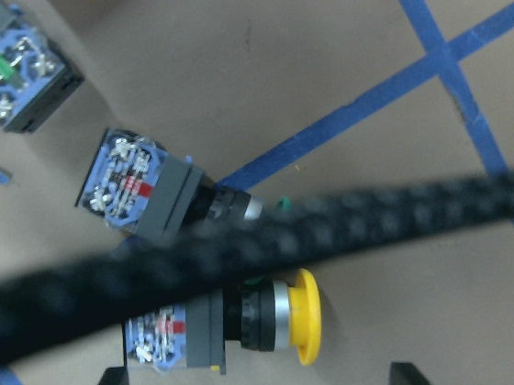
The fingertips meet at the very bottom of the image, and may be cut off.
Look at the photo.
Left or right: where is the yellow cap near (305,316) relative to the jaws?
right
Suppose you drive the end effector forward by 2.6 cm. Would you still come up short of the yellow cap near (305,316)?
no
